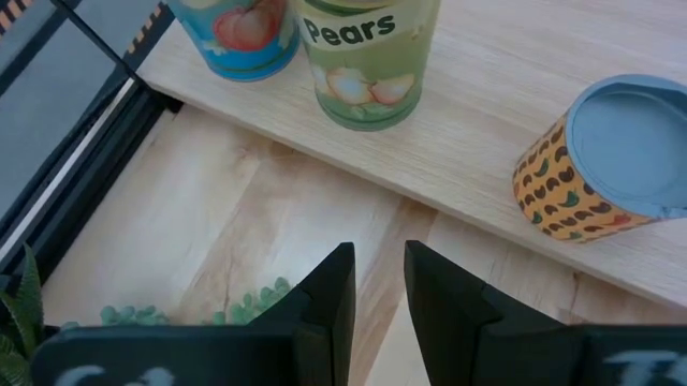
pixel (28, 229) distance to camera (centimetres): 23.3
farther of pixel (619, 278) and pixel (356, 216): pixel (356, 216)
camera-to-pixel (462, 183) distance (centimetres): 19.9
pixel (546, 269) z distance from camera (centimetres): 22.4
